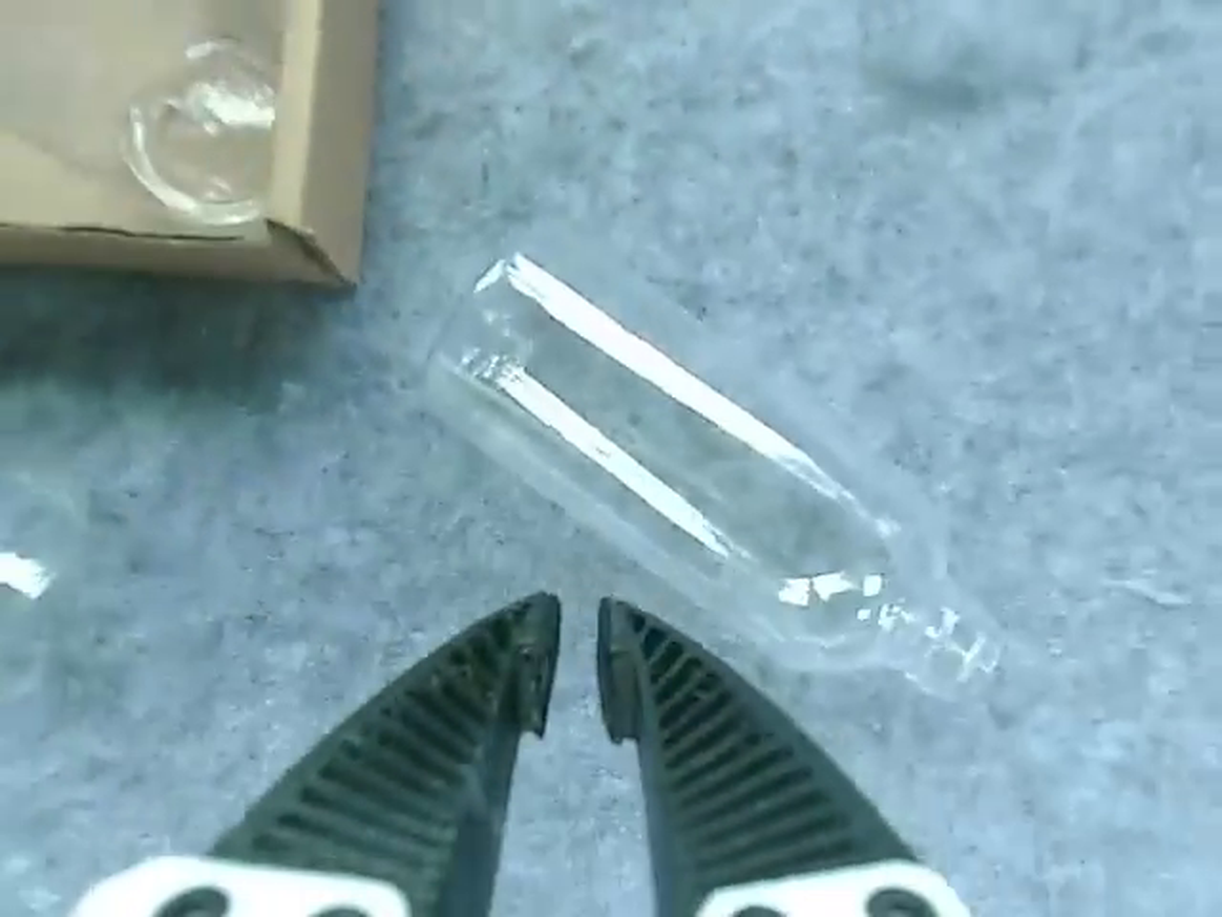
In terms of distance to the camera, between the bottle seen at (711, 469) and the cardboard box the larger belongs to the bottle.
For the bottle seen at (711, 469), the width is 4.9 cm.
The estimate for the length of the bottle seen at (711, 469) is 13.1 cm.
